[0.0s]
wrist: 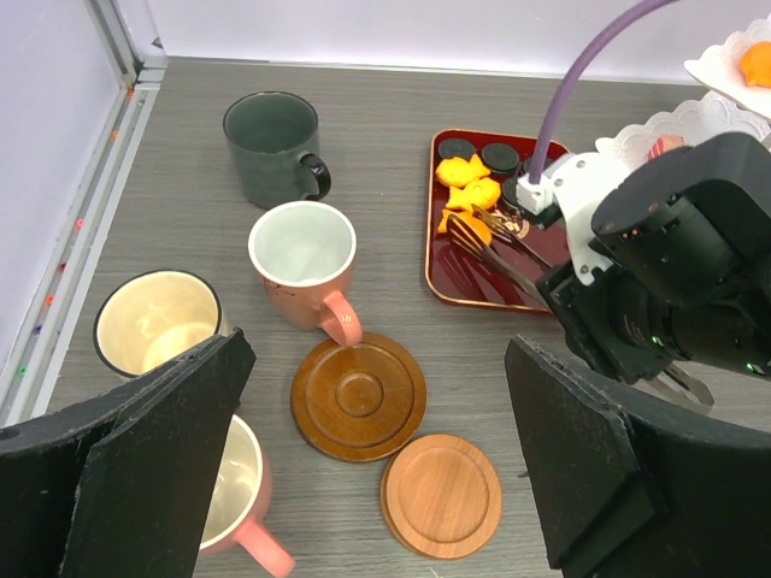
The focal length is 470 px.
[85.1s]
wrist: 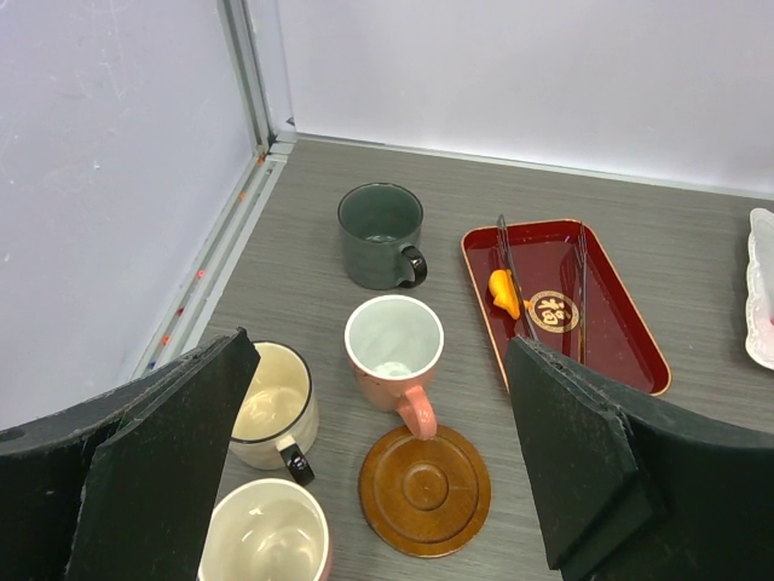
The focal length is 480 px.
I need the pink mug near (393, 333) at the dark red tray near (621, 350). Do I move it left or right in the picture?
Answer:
right
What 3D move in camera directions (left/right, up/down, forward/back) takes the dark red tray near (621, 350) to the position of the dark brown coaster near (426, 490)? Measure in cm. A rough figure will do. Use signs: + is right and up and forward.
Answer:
-21, -11, -10
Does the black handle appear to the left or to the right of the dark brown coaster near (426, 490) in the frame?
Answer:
left
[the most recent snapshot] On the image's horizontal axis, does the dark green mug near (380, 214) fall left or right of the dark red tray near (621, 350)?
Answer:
left
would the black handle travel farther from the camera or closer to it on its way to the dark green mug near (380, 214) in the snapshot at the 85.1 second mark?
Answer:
farther
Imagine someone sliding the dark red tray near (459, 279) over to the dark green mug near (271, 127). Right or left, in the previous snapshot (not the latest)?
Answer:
left
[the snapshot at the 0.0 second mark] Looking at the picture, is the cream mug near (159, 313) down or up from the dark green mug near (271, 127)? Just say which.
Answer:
down
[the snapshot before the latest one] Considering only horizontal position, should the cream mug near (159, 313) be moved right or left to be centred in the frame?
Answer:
right
